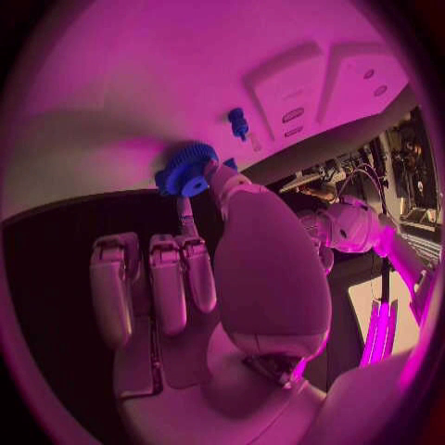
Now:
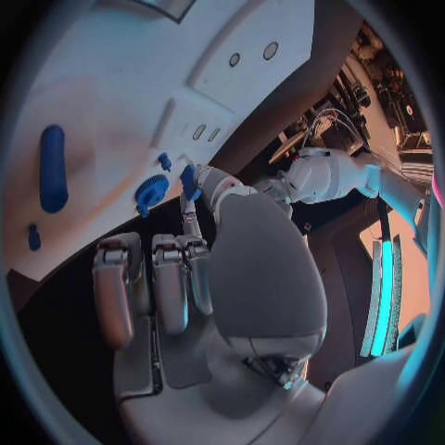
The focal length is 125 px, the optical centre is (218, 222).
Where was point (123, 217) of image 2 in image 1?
[131, 181]
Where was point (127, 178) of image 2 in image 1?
[174, 107]
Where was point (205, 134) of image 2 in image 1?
[288, 125]
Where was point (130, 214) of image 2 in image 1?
[142, 181]
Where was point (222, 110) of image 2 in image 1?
[317, 111]
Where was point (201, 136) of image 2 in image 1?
[285, 124]
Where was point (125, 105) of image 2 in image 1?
out of view
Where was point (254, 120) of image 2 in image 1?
[313, 143]
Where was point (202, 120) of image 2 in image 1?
[303, 105]
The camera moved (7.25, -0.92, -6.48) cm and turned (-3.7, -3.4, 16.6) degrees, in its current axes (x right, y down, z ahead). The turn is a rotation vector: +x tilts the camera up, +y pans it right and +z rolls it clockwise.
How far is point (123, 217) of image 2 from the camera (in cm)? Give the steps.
In image 1: (131, 181)
Lens distortion: too large to triangulate
Estimated depth ≈ 18.9 cm
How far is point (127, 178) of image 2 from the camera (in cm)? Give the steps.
In image 1: (174, 107)
Lens distortion: too large to triangulate
Estimated depth ≈ 12.7 cm
